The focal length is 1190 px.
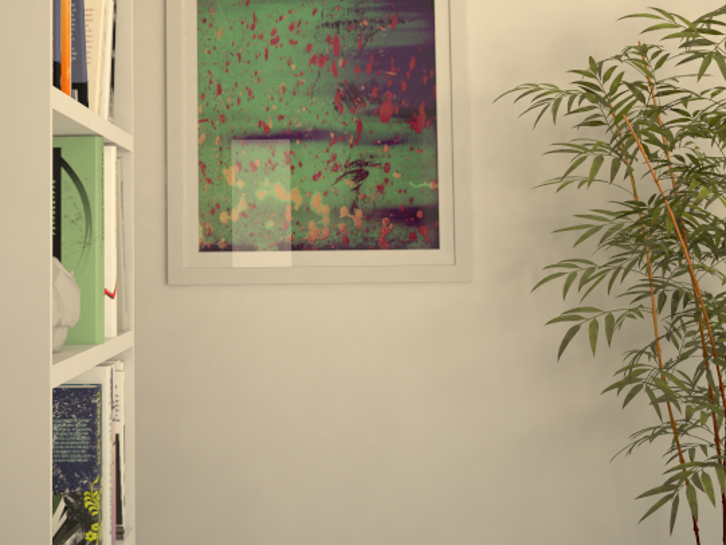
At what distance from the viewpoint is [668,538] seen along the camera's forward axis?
10.8ft

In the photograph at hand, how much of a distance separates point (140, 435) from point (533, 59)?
58.1 inches

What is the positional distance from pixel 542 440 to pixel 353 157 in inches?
35.8

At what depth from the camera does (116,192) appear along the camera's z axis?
1.99 metres

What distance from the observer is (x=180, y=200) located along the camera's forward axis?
10.5 feet

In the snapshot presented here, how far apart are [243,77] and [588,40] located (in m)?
0.94

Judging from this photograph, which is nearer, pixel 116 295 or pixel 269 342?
pixel 116 295

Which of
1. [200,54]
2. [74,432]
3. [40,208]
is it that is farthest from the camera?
[200,54]

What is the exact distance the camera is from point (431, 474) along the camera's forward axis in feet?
10.7

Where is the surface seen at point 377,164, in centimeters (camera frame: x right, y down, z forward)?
(4, -29, 322)

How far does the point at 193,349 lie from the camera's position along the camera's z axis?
323 centimetres

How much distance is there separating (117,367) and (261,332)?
1.14 m

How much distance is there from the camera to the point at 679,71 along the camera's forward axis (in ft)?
10.7

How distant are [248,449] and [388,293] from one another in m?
0.56

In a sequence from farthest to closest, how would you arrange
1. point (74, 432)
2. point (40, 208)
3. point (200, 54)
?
point (200, 54) > point (74, 432) > point (40, 208)

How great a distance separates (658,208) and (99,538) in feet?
4.99

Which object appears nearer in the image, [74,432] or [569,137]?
[74,432]

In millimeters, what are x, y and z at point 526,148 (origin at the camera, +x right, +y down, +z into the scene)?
(443, -338, 3256)

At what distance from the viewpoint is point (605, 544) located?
129 inches

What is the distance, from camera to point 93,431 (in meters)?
1.90

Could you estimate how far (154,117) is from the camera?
321 centimetres

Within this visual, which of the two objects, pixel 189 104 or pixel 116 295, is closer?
pixel 116 295

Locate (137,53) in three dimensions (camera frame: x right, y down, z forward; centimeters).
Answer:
(-62, -60, 320)
